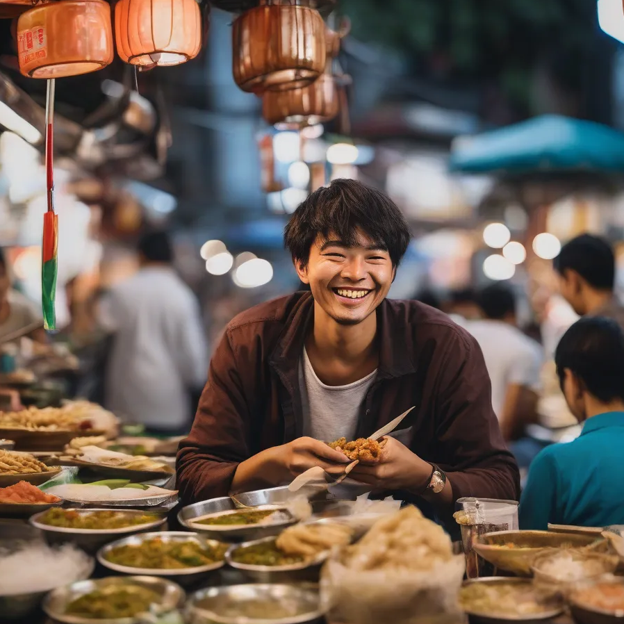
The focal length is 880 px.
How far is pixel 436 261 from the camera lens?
22223 millimetres

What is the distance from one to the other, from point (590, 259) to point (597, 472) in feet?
9.13

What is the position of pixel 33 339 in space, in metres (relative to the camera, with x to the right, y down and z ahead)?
(-2.78, 0.27, 8.80)

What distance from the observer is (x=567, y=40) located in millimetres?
18547

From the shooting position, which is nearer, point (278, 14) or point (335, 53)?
point (278, 14)

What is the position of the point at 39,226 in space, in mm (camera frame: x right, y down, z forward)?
(-2658, -839, 8613)

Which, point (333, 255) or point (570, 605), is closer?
point (570, 605)

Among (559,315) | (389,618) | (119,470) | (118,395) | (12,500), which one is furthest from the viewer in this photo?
(559,315)

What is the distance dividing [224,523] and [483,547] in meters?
0.90

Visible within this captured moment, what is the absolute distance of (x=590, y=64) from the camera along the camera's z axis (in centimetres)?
1866

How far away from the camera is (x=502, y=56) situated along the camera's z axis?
19.9 metres

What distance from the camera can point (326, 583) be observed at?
8.00 ft

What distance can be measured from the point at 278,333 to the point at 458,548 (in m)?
1.35

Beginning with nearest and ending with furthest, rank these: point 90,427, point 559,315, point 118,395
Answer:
point 90,427 < point 118,395 < point 559,315

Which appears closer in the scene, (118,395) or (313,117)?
(313,117)

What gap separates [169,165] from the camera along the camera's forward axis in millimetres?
22169

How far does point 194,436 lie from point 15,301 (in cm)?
430

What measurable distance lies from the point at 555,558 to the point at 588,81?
17.8 metres

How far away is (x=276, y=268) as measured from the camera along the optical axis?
92.9 ft

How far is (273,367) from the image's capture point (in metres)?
3.87

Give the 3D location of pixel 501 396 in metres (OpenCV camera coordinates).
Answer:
(1.60, 0.71, 7.46)

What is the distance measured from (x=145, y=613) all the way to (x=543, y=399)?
6.19m

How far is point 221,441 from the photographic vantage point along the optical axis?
3.85 m
